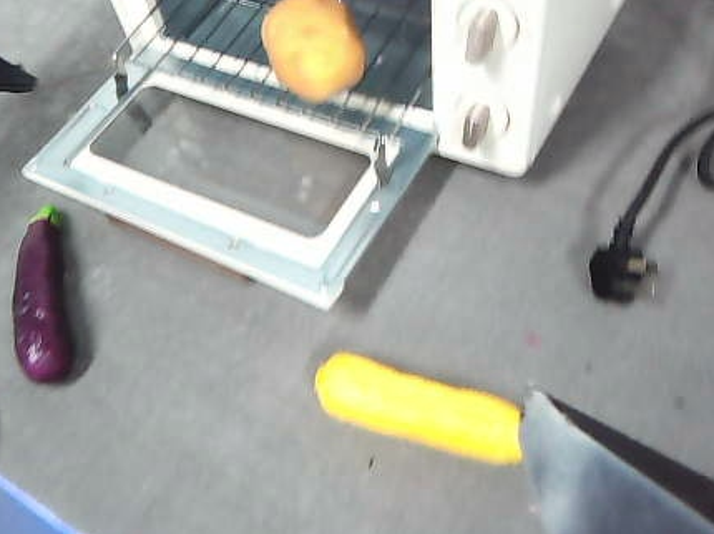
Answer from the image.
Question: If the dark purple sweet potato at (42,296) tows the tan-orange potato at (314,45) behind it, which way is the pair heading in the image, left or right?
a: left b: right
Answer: a

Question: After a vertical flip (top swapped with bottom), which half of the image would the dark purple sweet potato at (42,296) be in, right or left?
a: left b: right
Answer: a

